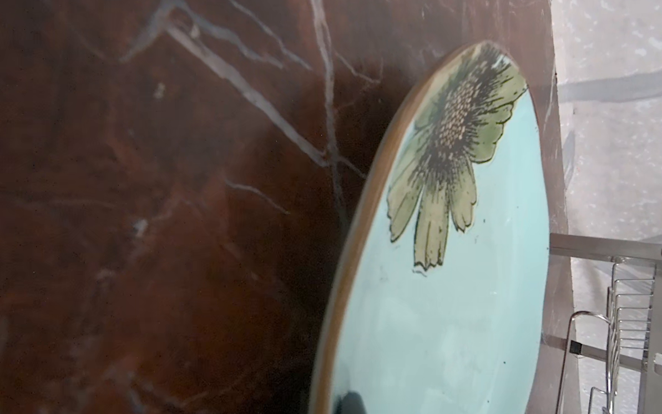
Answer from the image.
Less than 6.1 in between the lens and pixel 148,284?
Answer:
yes
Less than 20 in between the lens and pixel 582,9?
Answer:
yes
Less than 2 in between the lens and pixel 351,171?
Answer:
no
